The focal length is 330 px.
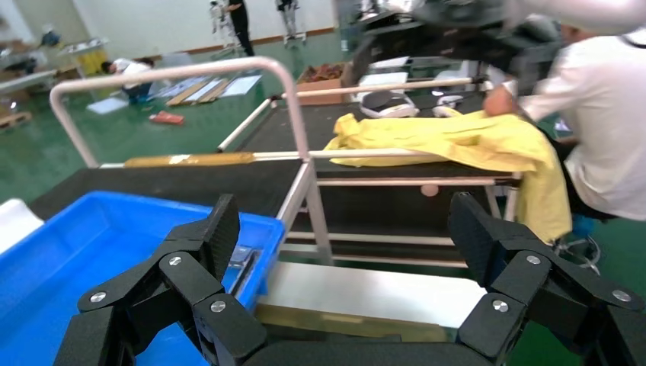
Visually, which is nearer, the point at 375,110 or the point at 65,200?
the point at 65,200

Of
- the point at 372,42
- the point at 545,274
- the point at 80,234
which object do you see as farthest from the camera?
the point at 80,234

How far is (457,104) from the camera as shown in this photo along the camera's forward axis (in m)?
1.448

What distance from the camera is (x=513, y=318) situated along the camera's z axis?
0.262 feet

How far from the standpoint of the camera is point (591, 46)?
98.9cm

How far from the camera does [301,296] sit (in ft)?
2.338

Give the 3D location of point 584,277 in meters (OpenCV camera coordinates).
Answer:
(0.078, 0.027, 0.098)

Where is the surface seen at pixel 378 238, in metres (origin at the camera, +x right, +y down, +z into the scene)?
(0.230, 0.214, 1.387)

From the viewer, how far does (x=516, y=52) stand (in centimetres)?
24.3

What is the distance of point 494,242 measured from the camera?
0.384 feet

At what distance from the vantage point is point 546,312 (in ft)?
0.330

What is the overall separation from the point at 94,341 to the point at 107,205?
60.5 centimetres

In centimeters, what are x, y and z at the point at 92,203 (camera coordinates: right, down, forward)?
(-40.9, 3.0, 58.1)

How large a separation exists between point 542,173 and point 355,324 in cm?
72.2

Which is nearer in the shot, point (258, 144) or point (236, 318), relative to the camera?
point (236, 318)

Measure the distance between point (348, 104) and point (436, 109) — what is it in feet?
1.585

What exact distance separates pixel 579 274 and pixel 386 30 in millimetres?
226

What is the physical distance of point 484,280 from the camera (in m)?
0.126

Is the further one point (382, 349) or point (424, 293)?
point (424, 293)

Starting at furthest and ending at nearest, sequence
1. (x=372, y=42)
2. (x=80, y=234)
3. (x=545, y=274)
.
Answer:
(x=80, y=234) → (x=372, y=42) → (x=545, y=274)

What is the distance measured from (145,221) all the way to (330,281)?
0.395 meters

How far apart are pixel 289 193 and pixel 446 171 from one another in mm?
633

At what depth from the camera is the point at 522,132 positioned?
1.002 metres
